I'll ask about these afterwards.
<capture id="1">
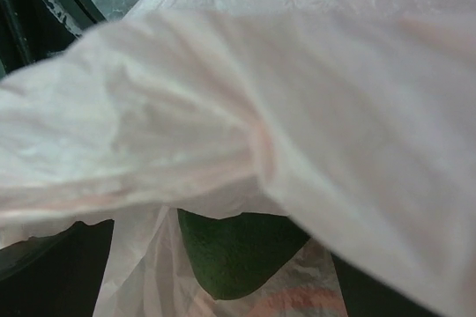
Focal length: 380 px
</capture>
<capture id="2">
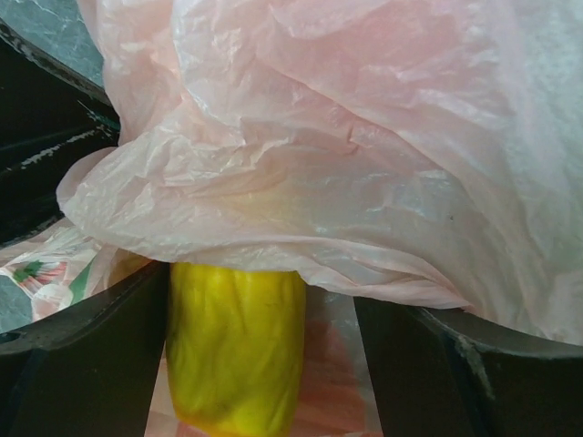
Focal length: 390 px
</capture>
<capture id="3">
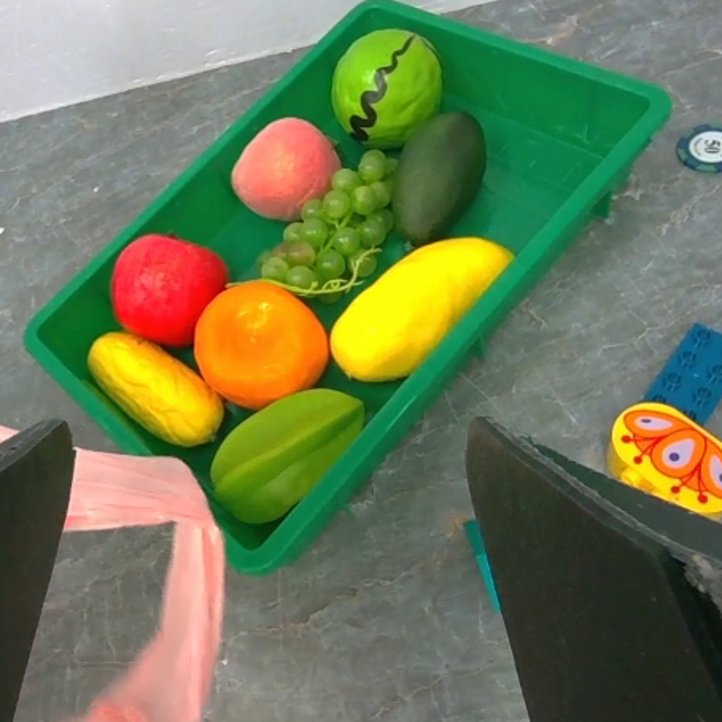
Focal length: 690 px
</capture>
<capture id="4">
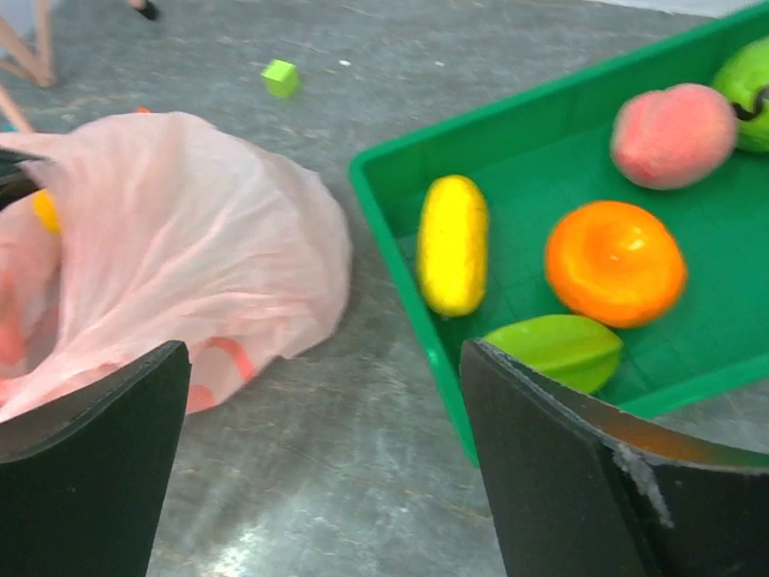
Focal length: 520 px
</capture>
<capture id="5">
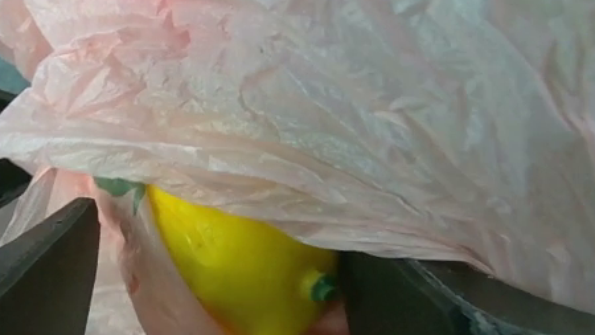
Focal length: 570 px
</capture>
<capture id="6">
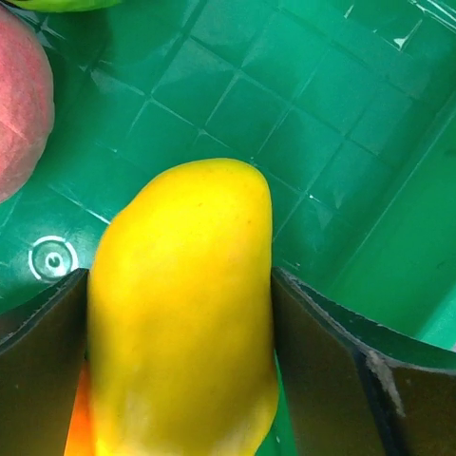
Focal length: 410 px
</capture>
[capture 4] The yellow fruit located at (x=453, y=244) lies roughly 9 inches from the fingertips.
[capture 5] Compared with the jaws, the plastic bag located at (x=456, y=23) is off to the right.
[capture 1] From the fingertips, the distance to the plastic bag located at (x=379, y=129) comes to 3 inches.
